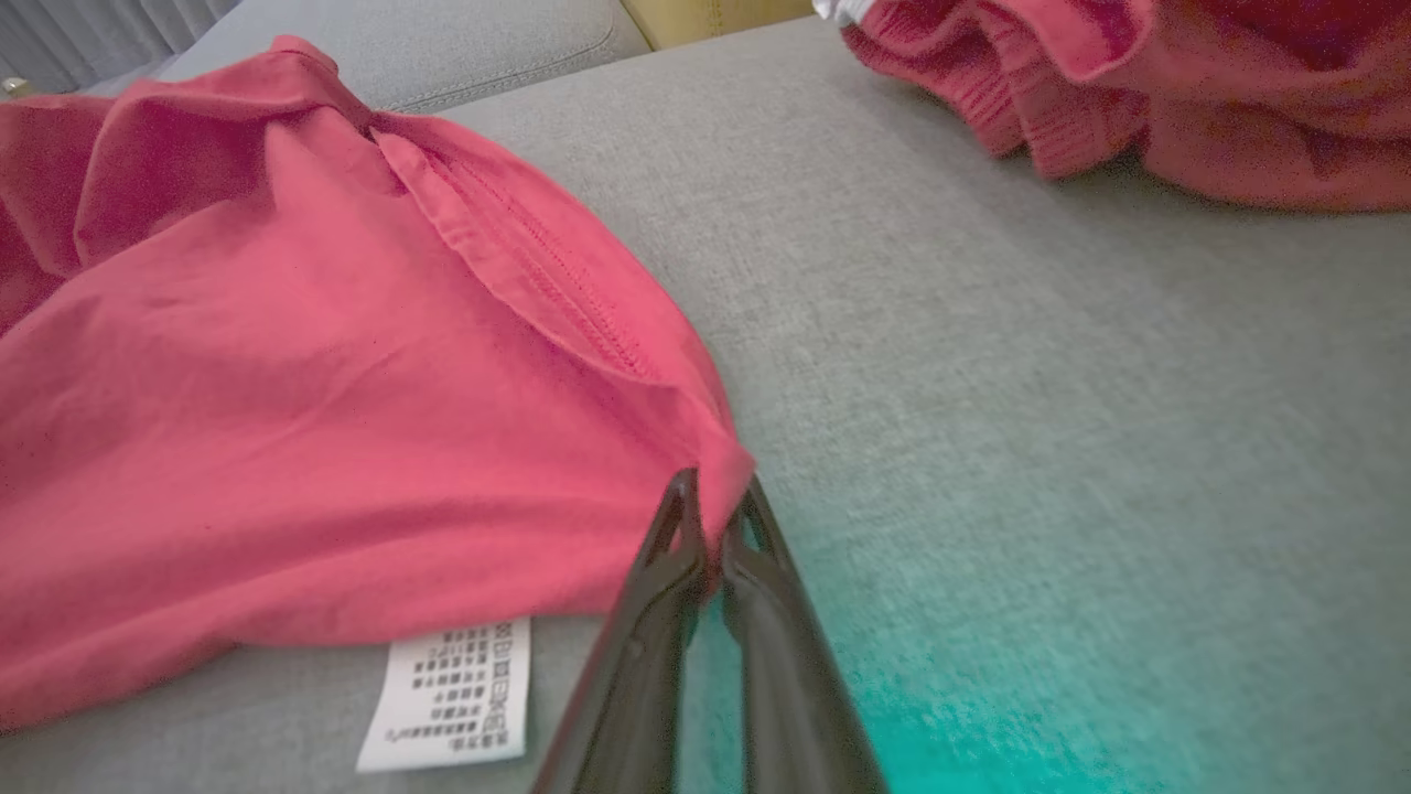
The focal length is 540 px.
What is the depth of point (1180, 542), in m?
0.089
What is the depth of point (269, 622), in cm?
9.9
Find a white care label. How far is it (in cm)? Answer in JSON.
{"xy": [451, 695], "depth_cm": 8.9}
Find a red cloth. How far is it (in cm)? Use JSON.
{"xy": [330, 409], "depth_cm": 12.2}
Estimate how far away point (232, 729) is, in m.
0.093
